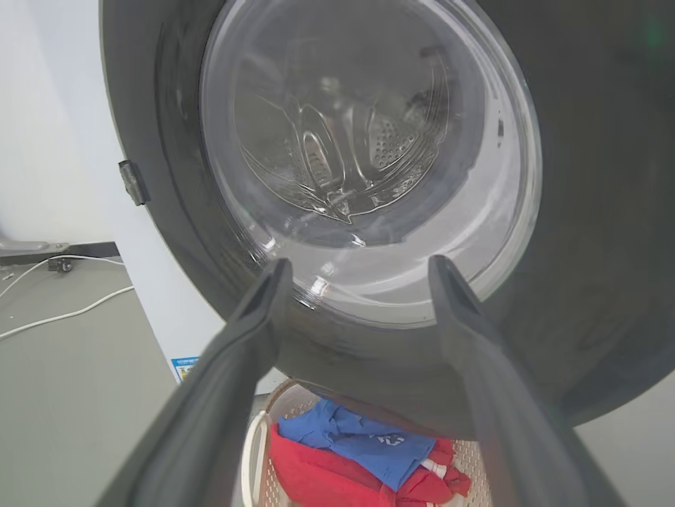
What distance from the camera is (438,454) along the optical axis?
45.6 cm

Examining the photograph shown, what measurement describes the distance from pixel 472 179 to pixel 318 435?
15.08 inches

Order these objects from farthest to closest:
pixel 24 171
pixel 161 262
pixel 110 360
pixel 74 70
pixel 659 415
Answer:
pixel 24 171, pixel 110 360, pixel 659 415, pixel 161 262, pixel 74 70

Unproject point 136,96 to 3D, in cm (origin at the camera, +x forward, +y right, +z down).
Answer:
(34.3, -19.4, -15.2)

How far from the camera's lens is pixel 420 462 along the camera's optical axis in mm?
432

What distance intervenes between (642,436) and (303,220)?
685 millimetres

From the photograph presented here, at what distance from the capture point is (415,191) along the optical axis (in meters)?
0.480

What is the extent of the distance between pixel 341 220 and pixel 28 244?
107.9cm

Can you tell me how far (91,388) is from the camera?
0.725m

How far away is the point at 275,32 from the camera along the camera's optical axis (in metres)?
0.369

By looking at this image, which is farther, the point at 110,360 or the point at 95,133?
the point at 110,360

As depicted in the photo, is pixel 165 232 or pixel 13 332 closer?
pixel 165 232

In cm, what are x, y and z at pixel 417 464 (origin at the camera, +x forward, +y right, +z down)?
(42.7, 9.9, 26.5)

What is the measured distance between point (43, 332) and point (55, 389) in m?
0.221

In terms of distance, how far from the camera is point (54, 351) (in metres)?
0.822

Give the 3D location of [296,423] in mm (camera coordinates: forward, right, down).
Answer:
(442, -52, 213)

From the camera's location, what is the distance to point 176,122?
369mm

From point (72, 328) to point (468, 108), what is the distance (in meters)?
0.993

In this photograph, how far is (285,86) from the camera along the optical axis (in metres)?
0.410

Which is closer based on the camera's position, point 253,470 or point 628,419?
point 253,470

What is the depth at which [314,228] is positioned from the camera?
1.621ft

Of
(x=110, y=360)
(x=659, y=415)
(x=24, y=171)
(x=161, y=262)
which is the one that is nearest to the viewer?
(x=161, y=262)

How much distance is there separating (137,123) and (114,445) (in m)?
0.556
